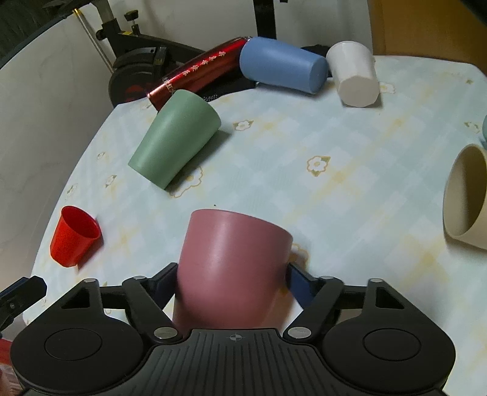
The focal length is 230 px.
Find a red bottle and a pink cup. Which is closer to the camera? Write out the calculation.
Red bottle: at (197, 73), depth ≈ 29.7 cm
Pink cup: at (234, 256), depth ≈ 10.7 cm
Compare the depths: 10.7 < 29.7
Closer to the camera: pink cup
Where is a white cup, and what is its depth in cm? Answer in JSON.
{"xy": [350, 61], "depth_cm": 18.5}
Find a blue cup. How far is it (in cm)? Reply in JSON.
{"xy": [268, 61], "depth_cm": 23.9}
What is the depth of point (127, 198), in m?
0.283
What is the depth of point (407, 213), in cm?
14.7
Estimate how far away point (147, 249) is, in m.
0.227
